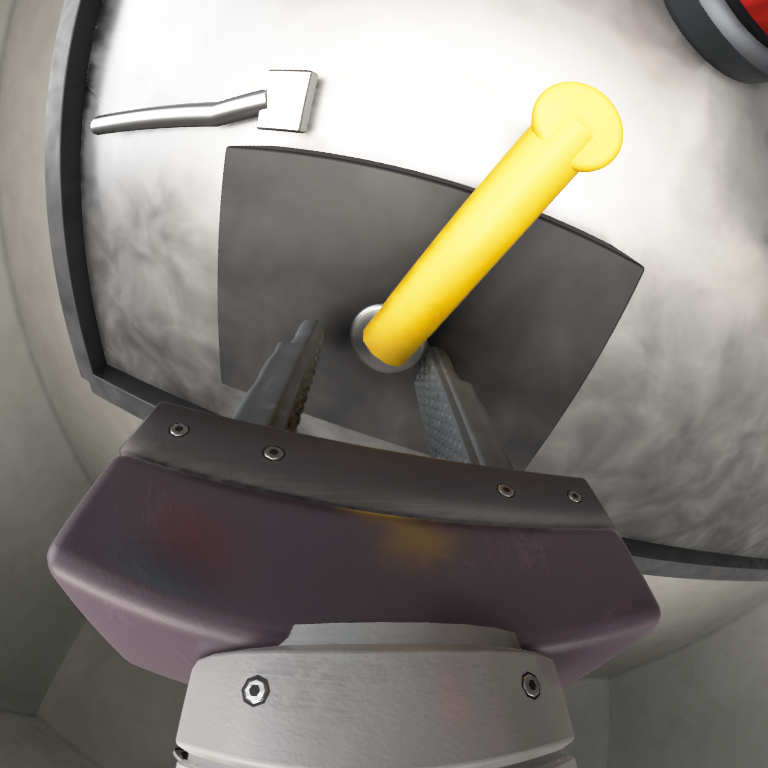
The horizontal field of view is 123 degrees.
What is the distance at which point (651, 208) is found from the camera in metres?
0.152

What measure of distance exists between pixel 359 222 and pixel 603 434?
0.787 feet

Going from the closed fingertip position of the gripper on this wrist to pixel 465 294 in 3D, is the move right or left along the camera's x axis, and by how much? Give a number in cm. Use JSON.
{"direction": "right", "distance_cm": 4.0}

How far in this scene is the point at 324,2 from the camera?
12.2 centimetres

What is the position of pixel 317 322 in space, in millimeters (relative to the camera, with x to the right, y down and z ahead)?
(-33, -30, 171)

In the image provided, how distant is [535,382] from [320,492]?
15.5 centimetres

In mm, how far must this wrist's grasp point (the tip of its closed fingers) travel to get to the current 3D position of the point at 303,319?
44

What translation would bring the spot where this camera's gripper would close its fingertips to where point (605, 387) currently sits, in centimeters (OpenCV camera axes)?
(16.8, 1.8, 4.1)

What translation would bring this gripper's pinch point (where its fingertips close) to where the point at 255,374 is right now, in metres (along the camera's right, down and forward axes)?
(-0.078, 0.009, 0.040)

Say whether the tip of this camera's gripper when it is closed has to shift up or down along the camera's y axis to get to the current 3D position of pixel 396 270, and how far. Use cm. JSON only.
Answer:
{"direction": "up", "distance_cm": 3.9}

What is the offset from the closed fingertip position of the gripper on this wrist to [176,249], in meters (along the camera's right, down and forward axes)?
(-0.160, -0.093, 0.055)

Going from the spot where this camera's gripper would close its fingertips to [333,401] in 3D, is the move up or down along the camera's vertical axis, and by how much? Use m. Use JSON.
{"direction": "down", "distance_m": 0.026}

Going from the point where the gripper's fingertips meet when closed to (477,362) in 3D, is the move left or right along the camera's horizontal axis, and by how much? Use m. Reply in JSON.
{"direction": "right", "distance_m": 0.056}

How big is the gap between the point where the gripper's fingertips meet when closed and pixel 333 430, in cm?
14.1

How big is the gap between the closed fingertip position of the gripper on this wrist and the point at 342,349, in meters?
0.022

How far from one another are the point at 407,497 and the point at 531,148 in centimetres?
12.1

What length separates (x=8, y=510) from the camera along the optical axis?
1.599 meters

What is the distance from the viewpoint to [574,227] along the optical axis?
16.6 centimetres

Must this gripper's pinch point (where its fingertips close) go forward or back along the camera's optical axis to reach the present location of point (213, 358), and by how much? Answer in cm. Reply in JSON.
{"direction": "forward", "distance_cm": 11.0}

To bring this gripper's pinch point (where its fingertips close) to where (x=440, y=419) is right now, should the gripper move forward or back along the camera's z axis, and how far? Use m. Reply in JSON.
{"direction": "back", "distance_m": 0.049}
